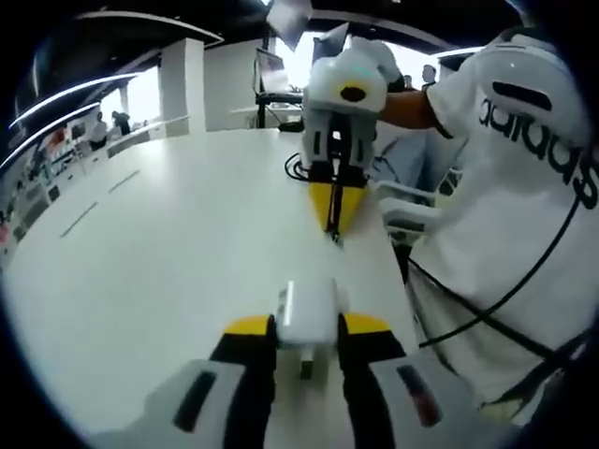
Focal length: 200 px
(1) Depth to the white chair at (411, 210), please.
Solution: 0.420 m.
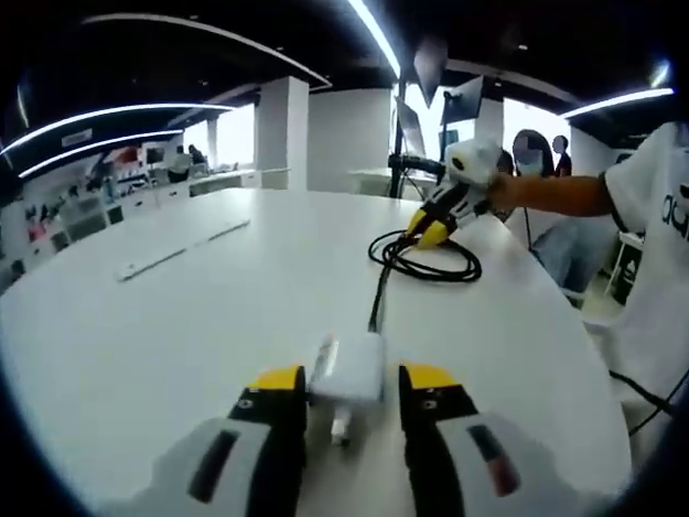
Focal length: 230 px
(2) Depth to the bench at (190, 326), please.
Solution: 0.169 m.
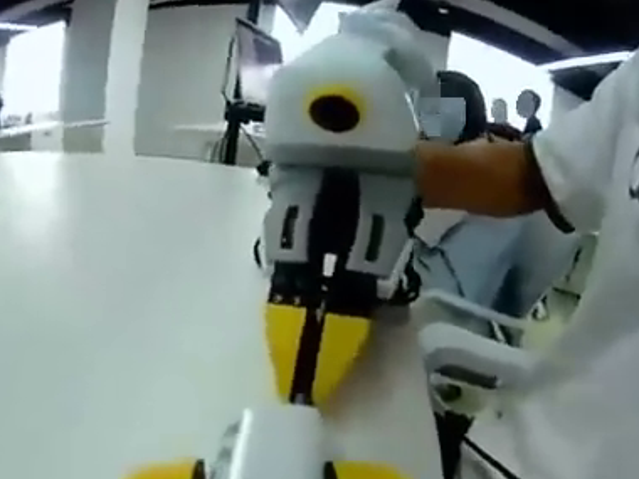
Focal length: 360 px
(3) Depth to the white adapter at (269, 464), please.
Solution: 0.087 m.
